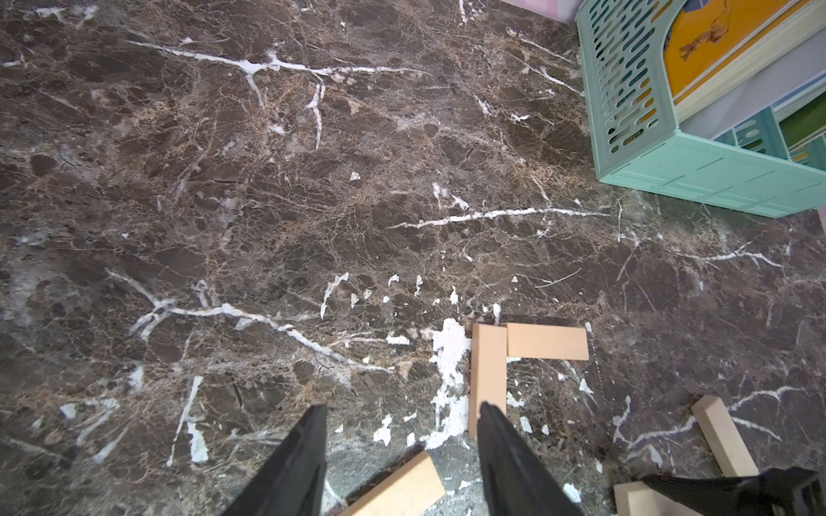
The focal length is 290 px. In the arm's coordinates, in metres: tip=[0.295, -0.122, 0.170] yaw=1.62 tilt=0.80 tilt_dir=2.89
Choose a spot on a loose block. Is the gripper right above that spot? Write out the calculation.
Loose block: pixel (397, 488)
Spot straight below the gripper: (348, 378)
Offset right in the picture ≈ 0.039 m
Offset up in the picture ≈ -0.072 m
Picture right, in the arm's axes = (cos(yaw), sin(yaw)) = (cos(1.62), sin(1.62)) = (-0.049, 0.999)
Picture up, in the arm's axes = (-sin(yaw), cos(yaw)) = (-0.999, -0.049)
Move = offset right × picture right + offset up × picture up = 0.039 × (-0.049, 0.999) + (-0.072) × (-0.999, -0.049) = (0.070, 0.042) m
Goal = tip + move = (0.295, -0.122) + (0.070, 0.042) = (0.365, -0.080) m
Distance to move = √(0.070² + 0.042²) = 0.082 m
Lined up (within 0.02 m)? 0.082 ≥ 0.02, so no
